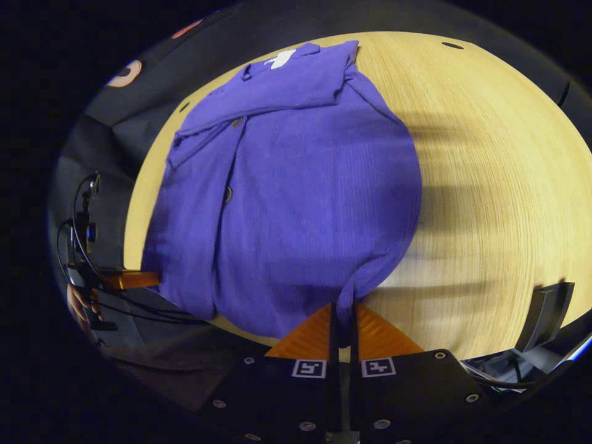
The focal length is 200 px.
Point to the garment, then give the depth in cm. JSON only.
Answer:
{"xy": [292, 203], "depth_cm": 16.6}

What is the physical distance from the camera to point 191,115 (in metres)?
0.33

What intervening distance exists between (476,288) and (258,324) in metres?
0.19

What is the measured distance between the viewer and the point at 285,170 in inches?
7.02

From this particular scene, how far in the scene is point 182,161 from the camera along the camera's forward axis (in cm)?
28.8

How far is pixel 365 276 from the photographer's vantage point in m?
0.13

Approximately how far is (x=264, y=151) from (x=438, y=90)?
21.5cm

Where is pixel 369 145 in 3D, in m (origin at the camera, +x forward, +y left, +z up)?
(0.148, -0.058, 0.074)

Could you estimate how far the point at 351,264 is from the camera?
134mm

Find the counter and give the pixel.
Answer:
[508,203]

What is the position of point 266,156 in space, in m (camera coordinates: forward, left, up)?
(0.193, 0.033, 0.075)

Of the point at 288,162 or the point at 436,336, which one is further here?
the point at 288,162

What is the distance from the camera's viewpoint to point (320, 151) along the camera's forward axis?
0.549ft

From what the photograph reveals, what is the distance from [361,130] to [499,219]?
146 mm

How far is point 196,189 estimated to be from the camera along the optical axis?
23.5cm

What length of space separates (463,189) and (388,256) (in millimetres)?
85

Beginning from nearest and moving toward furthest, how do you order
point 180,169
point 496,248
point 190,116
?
point 496,248 < point 180,169 < point 190,116

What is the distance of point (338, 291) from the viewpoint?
13.5cm

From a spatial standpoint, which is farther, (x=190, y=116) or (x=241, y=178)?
(x=190, y=116)

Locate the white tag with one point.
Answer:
[279, 59]
